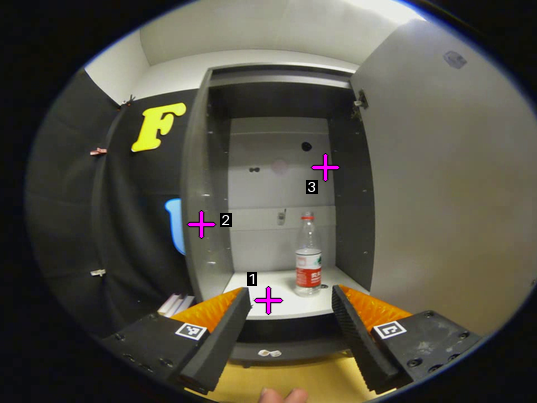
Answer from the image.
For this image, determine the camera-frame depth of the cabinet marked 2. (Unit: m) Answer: Approx. 0.335m
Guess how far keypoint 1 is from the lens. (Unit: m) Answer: Approx. 0.366m
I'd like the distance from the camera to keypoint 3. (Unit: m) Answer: Approx. 0.594m
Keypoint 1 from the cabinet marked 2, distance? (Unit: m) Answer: Approx. 0.253m
